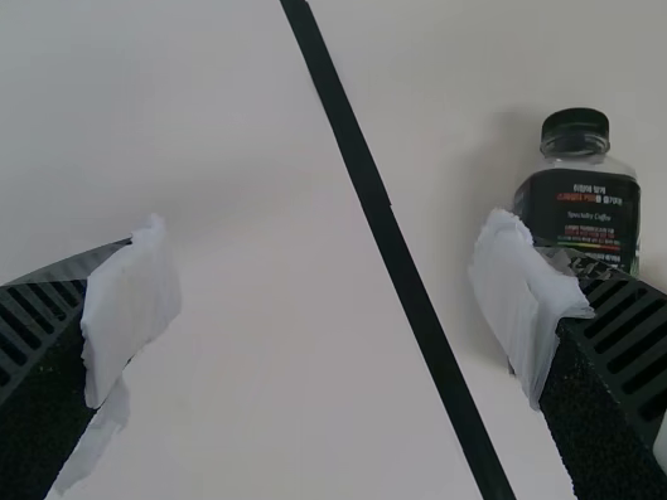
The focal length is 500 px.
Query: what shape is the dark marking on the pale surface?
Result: It's a long, narrow, mostly straight strip.
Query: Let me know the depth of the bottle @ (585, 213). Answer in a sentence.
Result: The estimated depth of the bottle @ (585, 213) from the camera is 268mm.
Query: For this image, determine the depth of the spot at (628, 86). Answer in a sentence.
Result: The estimated depth of the spot at (628, 86) from the camera is 352mm.
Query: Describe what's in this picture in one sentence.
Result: Two black gripper fingers with white, torn-looking material on their tips are over a pale surface with a dark stripe running across it, and a dark-capped bottle is at the right.
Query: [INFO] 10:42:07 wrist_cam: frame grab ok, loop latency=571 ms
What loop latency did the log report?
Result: The log reported a loop latency of 571 ms.
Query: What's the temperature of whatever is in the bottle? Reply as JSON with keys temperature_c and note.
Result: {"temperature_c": null, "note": "can't tell the temperature from a photo"}
